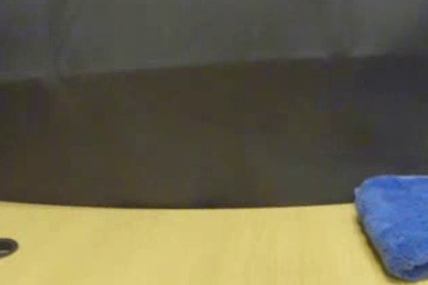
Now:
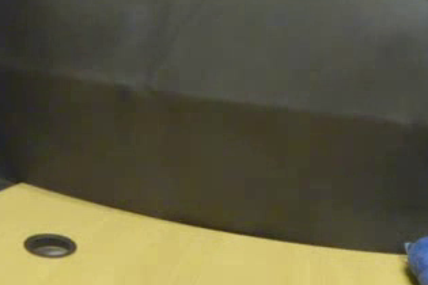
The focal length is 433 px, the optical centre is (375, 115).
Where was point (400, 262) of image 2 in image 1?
[349, 212]
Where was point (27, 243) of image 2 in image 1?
out of view
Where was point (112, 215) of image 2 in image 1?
[55, 212]
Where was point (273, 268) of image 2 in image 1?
[213, 236]
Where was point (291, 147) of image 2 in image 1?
[209, 106]
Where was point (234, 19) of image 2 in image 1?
out of view
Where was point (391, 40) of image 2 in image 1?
out of view
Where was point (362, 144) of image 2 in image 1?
[281, 90]
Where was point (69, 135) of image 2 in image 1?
[5, 140]
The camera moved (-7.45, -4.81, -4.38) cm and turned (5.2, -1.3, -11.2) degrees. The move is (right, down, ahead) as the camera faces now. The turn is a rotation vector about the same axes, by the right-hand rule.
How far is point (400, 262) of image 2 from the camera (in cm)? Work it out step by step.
Match in image 1: (349, 212)
Lens distortion: too large to triangulate
Depth by eye ≈ 52.9 cm
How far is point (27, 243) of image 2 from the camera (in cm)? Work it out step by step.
Match in image 1: out of view, so can't triangulate
Depth by eye ≈ 32.0 cm
